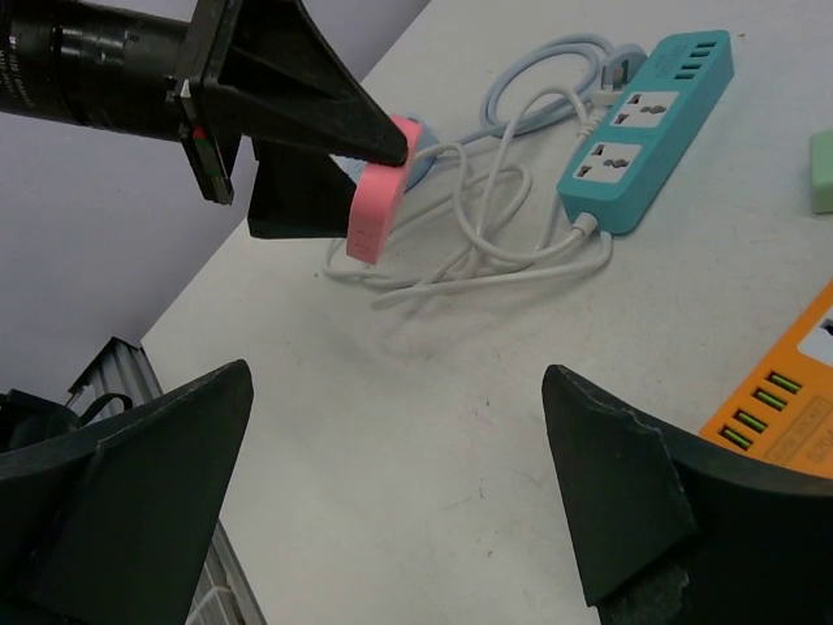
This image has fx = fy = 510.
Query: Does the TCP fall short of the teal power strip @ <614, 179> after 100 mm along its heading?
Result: Yes.
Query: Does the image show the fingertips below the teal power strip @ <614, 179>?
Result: Yes.
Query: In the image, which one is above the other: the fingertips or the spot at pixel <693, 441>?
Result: The fingertips.
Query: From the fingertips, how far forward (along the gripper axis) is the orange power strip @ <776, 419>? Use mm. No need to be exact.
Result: 18
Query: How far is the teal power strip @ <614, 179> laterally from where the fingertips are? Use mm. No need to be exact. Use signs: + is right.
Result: 129
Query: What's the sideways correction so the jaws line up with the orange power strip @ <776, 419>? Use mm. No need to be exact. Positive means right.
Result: 153
